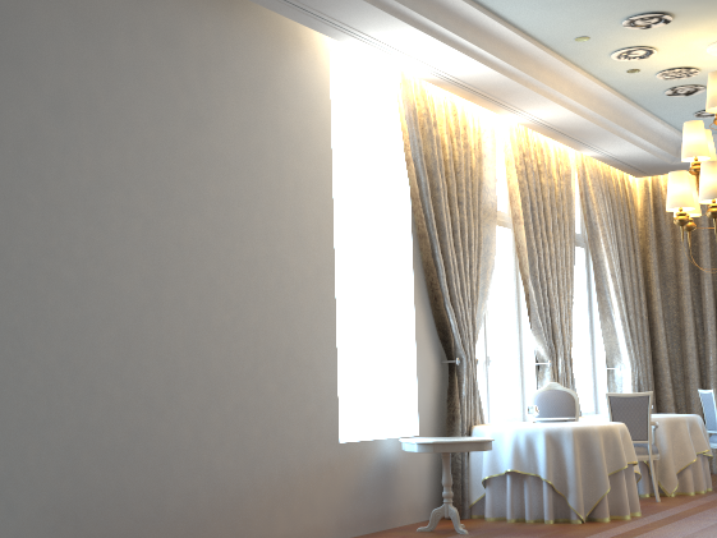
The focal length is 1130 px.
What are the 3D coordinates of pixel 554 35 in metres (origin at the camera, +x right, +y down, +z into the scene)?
(1.76, -2.11, 10.25)

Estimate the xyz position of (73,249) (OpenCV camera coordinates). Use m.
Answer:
(-1.74, -0.12, 6.86)

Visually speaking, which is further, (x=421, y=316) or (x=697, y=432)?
(x=697, y=432)

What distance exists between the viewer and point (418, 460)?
10.4 metres

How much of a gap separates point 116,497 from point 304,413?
85.4 inches

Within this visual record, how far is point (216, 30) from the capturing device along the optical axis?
8272 mm

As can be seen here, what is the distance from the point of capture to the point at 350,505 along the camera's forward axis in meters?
9.36

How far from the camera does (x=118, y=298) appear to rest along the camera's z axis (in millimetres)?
7164

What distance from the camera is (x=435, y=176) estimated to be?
1084cm

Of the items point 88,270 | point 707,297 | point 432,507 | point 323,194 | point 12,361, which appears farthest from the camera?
point 707,297

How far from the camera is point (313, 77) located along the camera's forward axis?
30.8ft

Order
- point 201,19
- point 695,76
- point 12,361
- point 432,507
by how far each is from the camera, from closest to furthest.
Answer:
point 12,361 < point 201,19 < point 432,507 < point 695,76

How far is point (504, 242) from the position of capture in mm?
13264

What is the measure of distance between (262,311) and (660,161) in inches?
321

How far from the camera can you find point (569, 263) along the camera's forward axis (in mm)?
13516

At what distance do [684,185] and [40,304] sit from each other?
633cm

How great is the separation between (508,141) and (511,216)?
844 mm

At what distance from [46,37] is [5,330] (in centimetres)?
181

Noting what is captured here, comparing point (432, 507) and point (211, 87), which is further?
point (432, 507)

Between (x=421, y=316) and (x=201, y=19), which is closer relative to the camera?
(x=201, y=19)

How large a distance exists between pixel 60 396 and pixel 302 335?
8.64 feet

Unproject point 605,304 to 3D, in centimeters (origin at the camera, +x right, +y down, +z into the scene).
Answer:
(318, 46, 1484)

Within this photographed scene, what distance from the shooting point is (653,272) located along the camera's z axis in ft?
52.1
